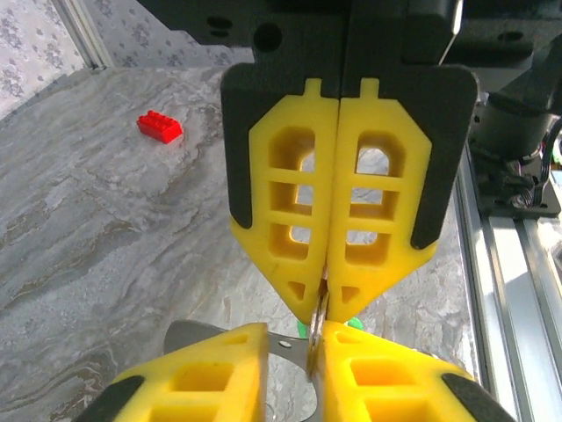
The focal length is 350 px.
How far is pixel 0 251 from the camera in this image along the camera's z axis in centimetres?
37.7

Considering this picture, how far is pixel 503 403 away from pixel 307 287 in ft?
0.73

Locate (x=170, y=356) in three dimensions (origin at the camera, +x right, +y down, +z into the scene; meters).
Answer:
(-0.024, 0.030, 0.072)

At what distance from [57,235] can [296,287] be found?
0.39 metres

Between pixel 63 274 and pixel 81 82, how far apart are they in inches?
19.13

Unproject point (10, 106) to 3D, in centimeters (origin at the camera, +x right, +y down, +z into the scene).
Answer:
(-49.9, -19.0, 61.8)

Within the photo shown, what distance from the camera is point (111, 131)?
52.6 cm

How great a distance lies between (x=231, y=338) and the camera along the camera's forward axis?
0.265 ft

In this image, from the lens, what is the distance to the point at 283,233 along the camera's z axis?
9.3cm

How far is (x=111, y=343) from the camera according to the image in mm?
288

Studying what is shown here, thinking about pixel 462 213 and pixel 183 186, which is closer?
pixel 462 213

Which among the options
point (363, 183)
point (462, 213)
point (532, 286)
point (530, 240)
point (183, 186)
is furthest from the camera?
point (183, 186)

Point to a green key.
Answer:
(353,323)

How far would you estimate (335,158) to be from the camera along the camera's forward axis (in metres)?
0.08

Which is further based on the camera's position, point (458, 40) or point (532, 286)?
point (532, 286)

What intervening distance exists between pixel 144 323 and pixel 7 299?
152 millimetres

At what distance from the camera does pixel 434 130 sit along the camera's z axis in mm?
70

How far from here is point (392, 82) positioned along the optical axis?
0.07 m
